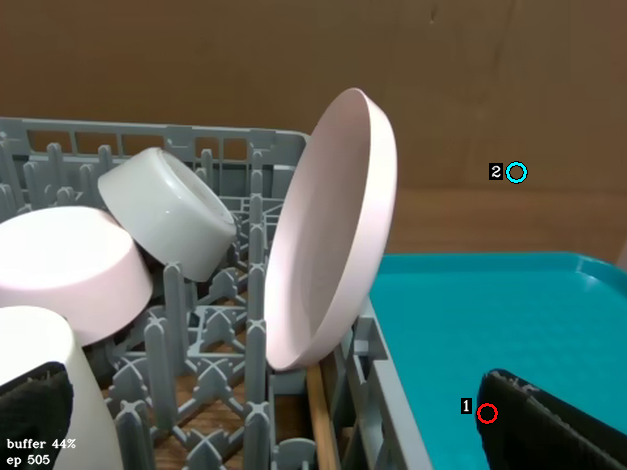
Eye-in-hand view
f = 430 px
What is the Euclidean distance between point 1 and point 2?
0.644 meters
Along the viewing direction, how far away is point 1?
0.096 meters
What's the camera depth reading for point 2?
0.667 meters
